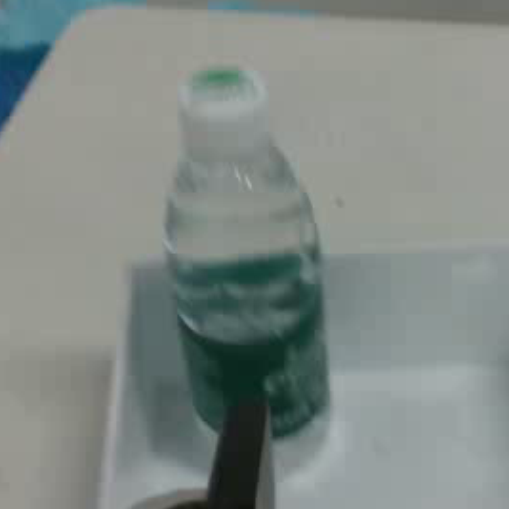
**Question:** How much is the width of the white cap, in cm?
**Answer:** 2.8

